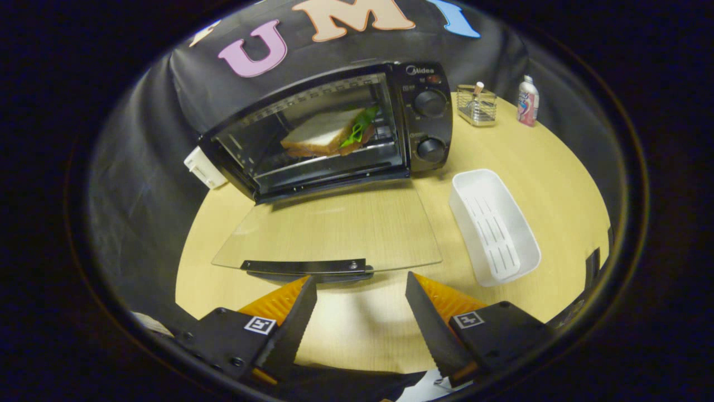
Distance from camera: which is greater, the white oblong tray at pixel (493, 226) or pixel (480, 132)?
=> pixel (480, 132)
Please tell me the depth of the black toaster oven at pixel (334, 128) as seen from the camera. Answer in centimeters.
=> 23.0
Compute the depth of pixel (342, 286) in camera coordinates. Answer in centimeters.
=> 20.1
